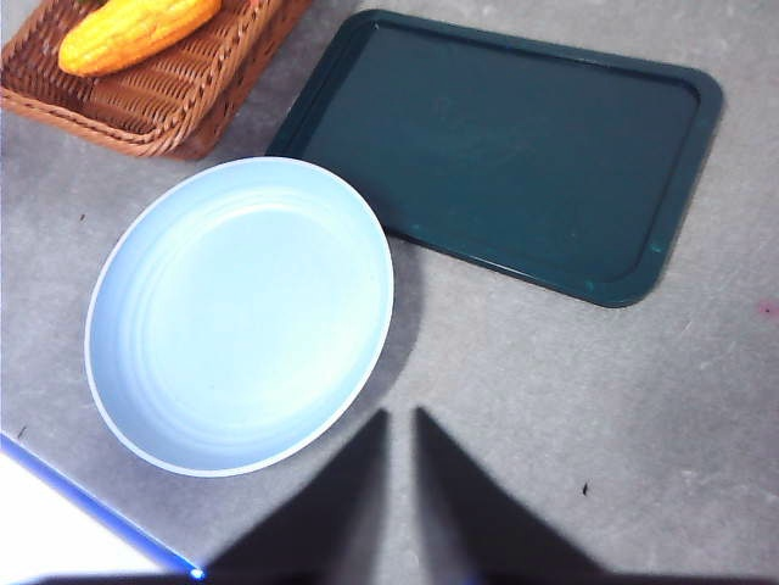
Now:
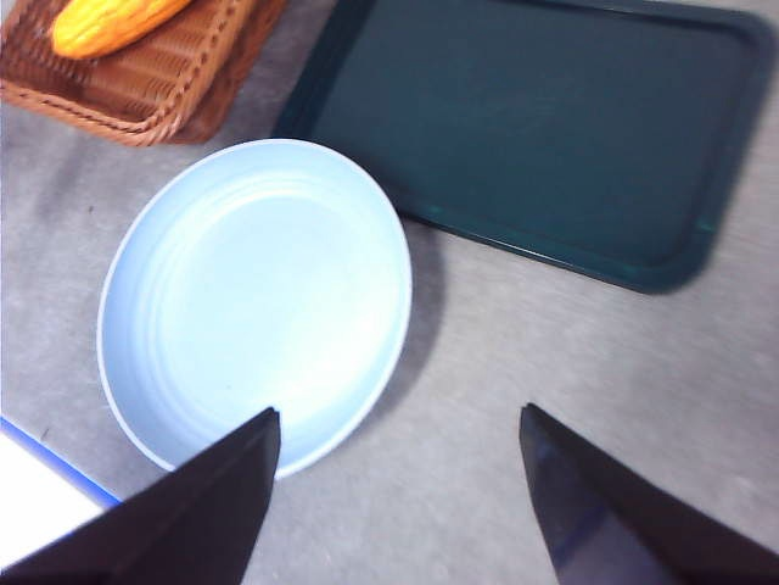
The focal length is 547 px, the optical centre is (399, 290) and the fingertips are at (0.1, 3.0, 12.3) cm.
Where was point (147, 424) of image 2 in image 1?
[130, 420]
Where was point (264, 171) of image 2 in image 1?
[258, 186]
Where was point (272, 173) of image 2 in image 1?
[264, 189]
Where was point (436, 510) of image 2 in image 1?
[409, 501]
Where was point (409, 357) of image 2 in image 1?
[388, 361]
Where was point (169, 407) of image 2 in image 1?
[151, 405]
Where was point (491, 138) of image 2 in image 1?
[468, 166]
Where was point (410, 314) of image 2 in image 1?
[390, 322]
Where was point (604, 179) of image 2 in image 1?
[567, 206]
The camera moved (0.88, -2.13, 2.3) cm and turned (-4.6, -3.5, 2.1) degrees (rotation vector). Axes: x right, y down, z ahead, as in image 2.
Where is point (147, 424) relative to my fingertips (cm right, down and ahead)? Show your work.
In image 1: (130, 420)
Lens distortion: small
Corrected for the turn = (130, 420) rotated by (4.6, 3.5, -2.1) degrees = (178, 380)
Disparity in y = 380 − 424 = -44 px
Pixels from centre = 380 − 290 = 90 px
Depth = (focal length × move down − pixels from centre × move ahead) ÷ disparity = (547 × (-2.13) − 90 × 2.3) ÷ (-44) = (-1165.11 − 207) ÷ (-44) = -1372.11 ÷ (-44) = 31.2 cm
Right of the camera ≈ -14.2 cm
Down from the camera ≈ 7.6 cm
Offset = (right, down, depth) − fingertips = (-14.2, 7.6, 31.2) − (0.1, 3.0, 12.3) = (-14.3, 4.6, 18.9) cm
Is that point where the fingertips would close? no
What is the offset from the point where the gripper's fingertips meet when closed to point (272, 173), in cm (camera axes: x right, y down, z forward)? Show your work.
In image 1: (264, 189)
Lens distortion: small
Corrected for the turn = (264, 189) rotated by (4.6, 3.5, -2.1) degrees = (292, 149)
Disparity in y = 149 − 173 = -24 px
Pixels from centre = 149 − 290 = -141 px
Depth = (focal length × move down − pixels from centre × move ahead) ÷ disparity = (547 × (-2.13) − (-141) × 2.3) ÷ (-24) = (-1165.11 − (-324.3)) ÷ (-24) = -840.81 ÷ (-24) = 35.0 cm
Right of the camera = (x − centre x) × depth ÷ focal length = (272 − 399) × 35.0 ÷ 547 = -8.1 cm
Down from the camera = (y − centre y) × depth ÷ focal length = (173 − 290) × 35.0 ÷ 547 = -7.5 cm
Offset = (right, down, depth) − fingertips = (-8.1, -7.5, 35.0) − (0.1, 3.0, 12.3) = (-8.2, -10.5, 22.7) cm
Is that point where the fingertips would close? no
